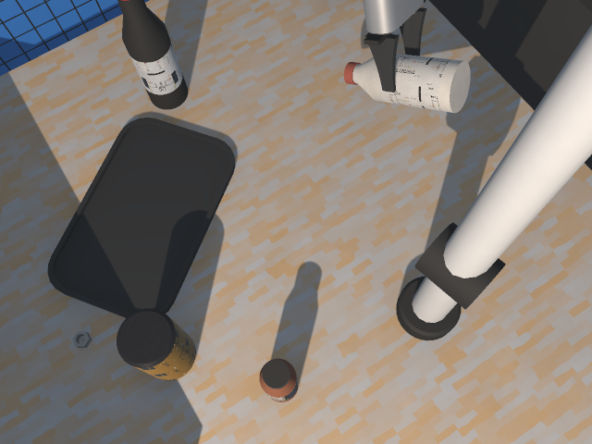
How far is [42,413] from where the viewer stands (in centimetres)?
73.0

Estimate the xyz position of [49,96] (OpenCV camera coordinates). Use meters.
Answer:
(-0.386, -0.196, 0.909)

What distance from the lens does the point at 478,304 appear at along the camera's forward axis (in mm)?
761

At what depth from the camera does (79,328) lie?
76.9 centimetres

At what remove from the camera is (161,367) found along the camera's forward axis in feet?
2.133

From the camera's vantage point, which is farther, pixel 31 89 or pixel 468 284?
pixel 31 89

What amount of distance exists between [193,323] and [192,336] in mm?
17

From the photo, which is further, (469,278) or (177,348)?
(177,348)

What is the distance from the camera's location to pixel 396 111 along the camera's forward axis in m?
0.876

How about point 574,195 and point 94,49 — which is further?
point 94,49

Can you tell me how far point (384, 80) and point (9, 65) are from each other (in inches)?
27.40

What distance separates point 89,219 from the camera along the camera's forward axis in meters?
0.824

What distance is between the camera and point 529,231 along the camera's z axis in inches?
31.35

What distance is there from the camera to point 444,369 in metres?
0.732

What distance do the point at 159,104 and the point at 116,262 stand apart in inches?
9.88

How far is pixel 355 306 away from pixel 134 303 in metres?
0.294

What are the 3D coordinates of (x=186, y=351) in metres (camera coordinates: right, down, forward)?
(-0.131, 0.154, 0.694)
